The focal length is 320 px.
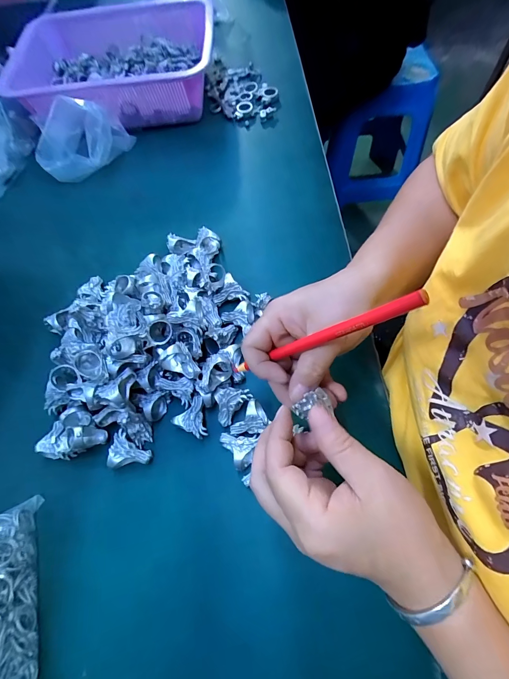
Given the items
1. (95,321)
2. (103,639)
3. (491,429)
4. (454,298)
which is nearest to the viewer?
(491,429)

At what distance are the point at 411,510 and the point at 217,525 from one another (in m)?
0.179

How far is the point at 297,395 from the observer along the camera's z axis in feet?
0.764

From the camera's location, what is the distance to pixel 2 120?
19.49 inches

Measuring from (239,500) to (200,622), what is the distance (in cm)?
9.0

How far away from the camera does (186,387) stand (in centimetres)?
30.8

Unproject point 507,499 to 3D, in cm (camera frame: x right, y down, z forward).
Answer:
(12.5, 7.9, 15.1)

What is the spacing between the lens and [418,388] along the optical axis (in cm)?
22.5

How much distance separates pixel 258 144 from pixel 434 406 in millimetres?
447

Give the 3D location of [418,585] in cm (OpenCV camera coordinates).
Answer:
(8.5, 12.6, 15.8)

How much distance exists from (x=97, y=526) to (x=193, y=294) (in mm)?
235

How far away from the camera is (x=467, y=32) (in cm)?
129.6

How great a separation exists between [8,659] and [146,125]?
62.8cm

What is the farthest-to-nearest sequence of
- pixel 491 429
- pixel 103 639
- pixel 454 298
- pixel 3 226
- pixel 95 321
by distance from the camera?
1. pixel 3 226
2. pixel 95 321
3. pixel 103 639
4. pixel 454 298
5. pixel 491 429

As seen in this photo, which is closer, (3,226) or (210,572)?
(210,572)

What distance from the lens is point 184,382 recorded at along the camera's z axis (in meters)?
0.307

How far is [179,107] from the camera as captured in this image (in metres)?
0.484

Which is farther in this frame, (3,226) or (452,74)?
(452,74)

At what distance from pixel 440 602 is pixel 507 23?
2.020m

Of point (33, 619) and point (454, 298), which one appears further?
point (33, 619)

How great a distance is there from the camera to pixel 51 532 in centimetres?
28.8

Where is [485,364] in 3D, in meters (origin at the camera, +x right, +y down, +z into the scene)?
(0.138, 0.015, 0.184)

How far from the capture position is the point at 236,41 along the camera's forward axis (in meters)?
0.545
